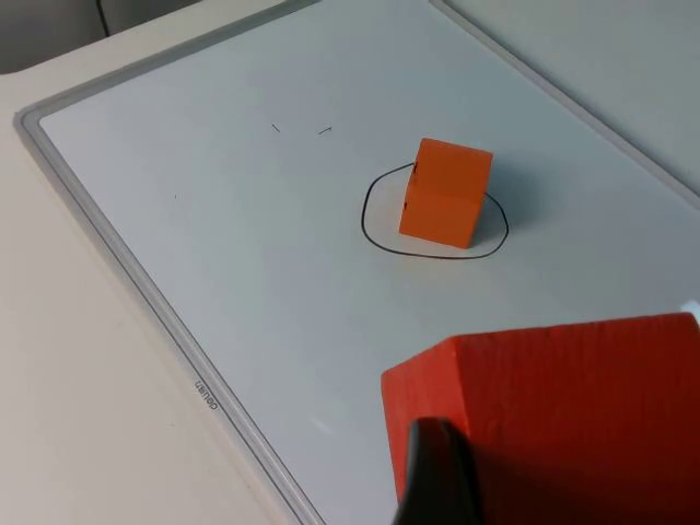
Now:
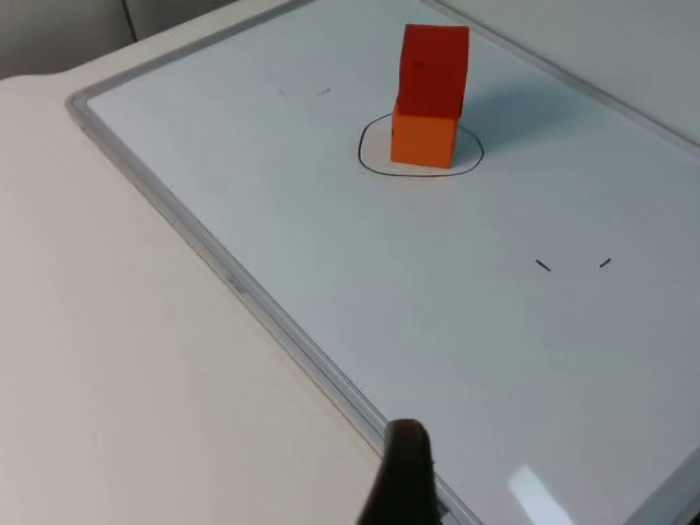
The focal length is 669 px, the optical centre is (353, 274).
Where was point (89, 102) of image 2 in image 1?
[42, 121]
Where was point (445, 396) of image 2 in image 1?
out of view
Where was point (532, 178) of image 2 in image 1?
[563, 268]
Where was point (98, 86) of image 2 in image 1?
[55, 101]
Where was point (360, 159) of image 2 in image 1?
[363, 227]
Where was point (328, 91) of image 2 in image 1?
[329, 129]
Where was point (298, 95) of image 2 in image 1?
[293, 132]
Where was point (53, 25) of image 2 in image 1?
[4, 13]
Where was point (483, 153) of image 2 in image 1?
[508, 229]
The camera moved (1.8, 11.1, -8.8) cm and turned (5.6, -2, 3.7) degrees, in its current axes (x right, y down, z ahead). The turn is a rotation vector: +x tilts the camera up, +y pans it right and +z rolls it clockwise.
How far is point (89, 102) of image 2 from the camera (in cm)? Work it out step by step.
Same point in image 1: (42, 121)
Lens distortion: small
Without the rotation = (42, 121) rotated by (-5.6, 2, -3.7) degrees = (68, 209)
Shift in y = 209 - 102 = 107 px
Pixels from centre = 209 - 274 = -65 px
Depth = (focal length × move down - pixels from centre × move ahead) / shift = (669 × 11.1 - (-65) × (-8.8)) / 107 = (7425.9 - 572) / 107 = 6853.9 / 107 = 64.1 cm
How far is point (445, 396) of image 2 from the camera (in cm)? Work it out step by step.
Same point in image 1: out of view, so can't triangulate
Estimated depth ≈ 42.8 cm
